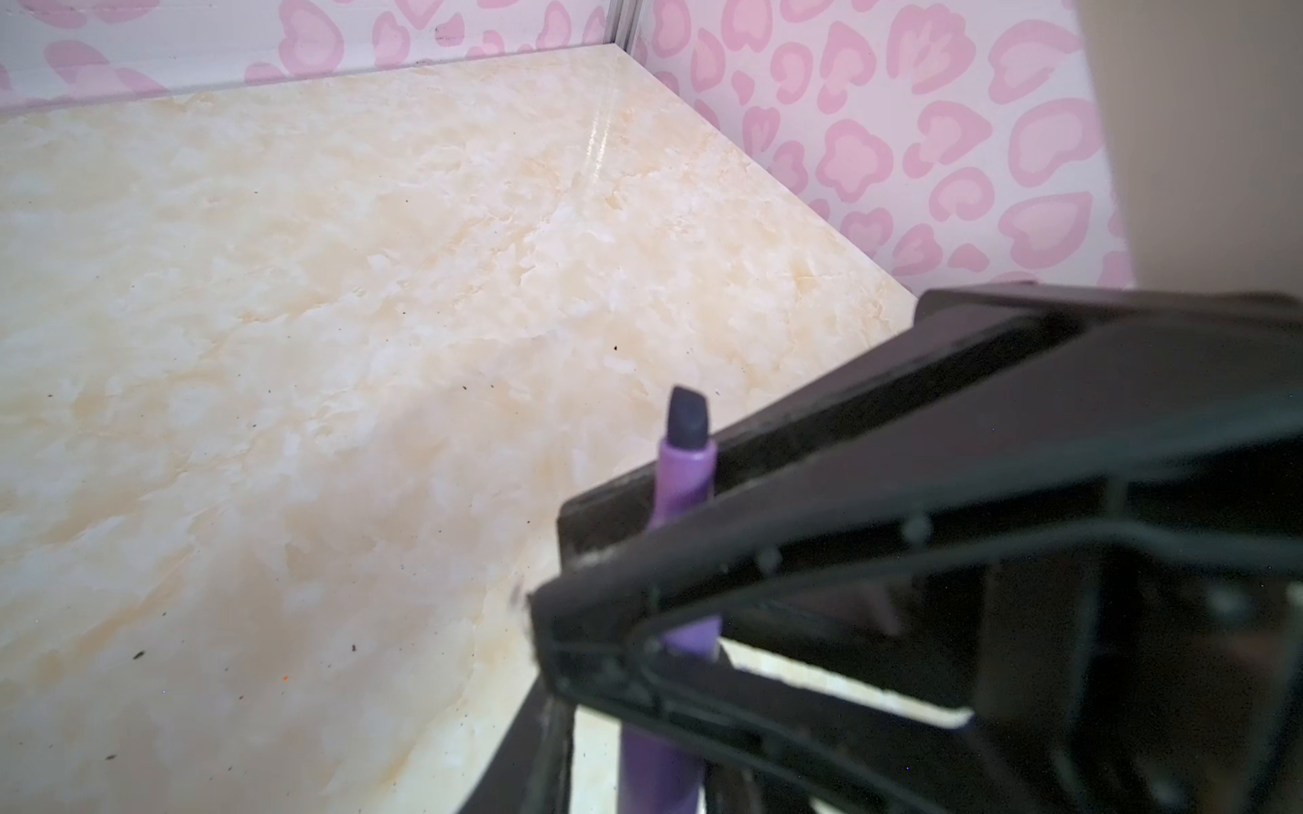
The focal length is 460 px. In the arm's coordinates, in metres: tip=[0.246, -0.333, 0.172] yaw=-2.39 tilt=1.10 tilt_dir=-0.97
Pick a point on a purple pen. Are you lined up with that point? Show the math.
Purple pen: pixel (689, 445)
Where the gripper would land if lowered straight down: (630, 670)
Offset right in the picture ≈ -0.005 m, ignoring height (the point only appears right of the landing spot because of the viewpoint)
Offset up in the picture ≈ 0.021 m
Picture right, in the arm's axes = (cos(yaw), sin(yaw)) = (cos(-2.39), sin(-2.39)) = (-0.731, -0.683)
Picture up, in the arm's axes = (-sin(yaw), cos(yaw)) = (0.683, -0.731)
Move = offset right · picture right + offset up · picture up = -0.005 · (-0.731, -0.683) + 0.021 · (0.683, -0.731) = (0.018, -0.012) m
Target = tip + move = (0.246, -0.333) + (0.018, -0.012) = (0.264, -0.345) m
Distance to move = √(0.018² + (-0.012)²) = 0.022 m
Lined up (within 0.02 m)? 0.022 ≥ 0.02, so no
